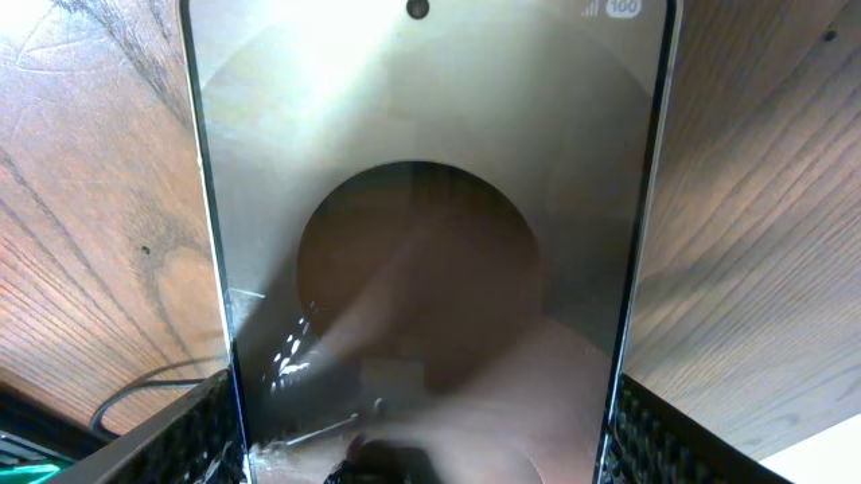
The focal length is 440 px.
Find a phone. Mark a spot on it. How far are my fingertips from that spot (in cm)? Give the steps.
Where the fingertips would meet: at (429, 397), depth ≈ 9.5 cm
Phone: at (428, 129), depth ≈ 7.3 cm
Forward = object depth − fingertip depth = 7.3 − 9.5 = -2.2 cm
Right of the fingertips ≈ 0.0 cm
Down from the fingertips ≈ -5.3 cm
Total distance = √(forward² + right² + down²) = √((-2.2)² + 0.0² + (-5.3)²) = 5.7 cm
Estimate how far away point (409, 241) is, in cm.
7.9
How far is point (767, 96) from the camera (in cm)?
15.0
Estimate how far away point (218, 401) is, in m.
0.081
